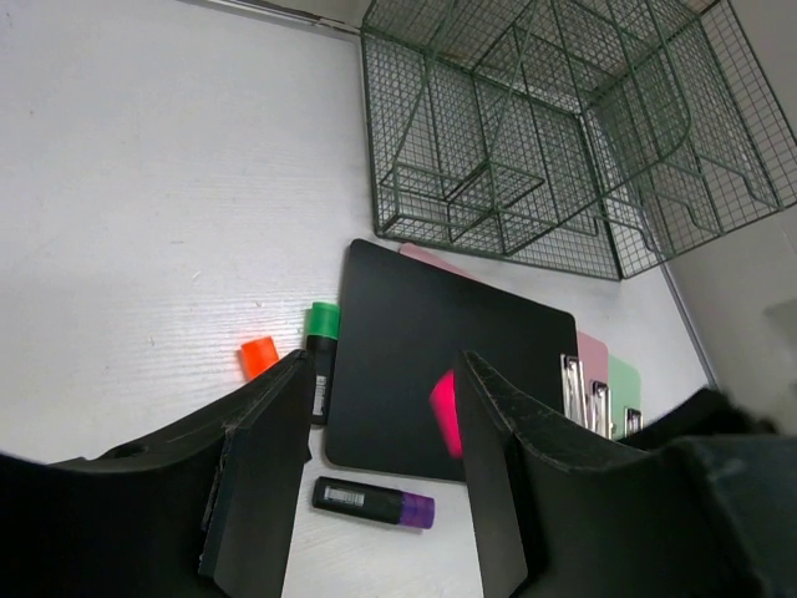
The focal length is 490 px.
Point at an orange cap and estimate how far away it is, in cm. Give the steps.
Position in the image: (258, 354)
Opposite edges: (243, 363), (276, 352)
Span in pixels = √((276 − 243)² + (363 − 352)²) = 35 px
Real span ≈ 2.6 cm
Distance = focal length × real span / span in pixels = 490 × 2.6 / 35 = 36.4 cm
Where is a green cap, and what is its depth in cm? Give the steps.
Position in the image: (325, 314)
Opposite edges: (322, 335), (327, 303)
Span in pixels = √((327 − 322)² + (335 − 303)²) = 32 px
Real span ≈ 2.9 cm
Distance = focal length × real span / span in pixels = 490 × 2.9 / 32 = 44.4 cm
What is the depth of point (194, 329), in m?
0.380
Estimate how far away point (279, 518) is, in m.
0.106
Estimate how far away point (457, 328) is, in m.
0.503
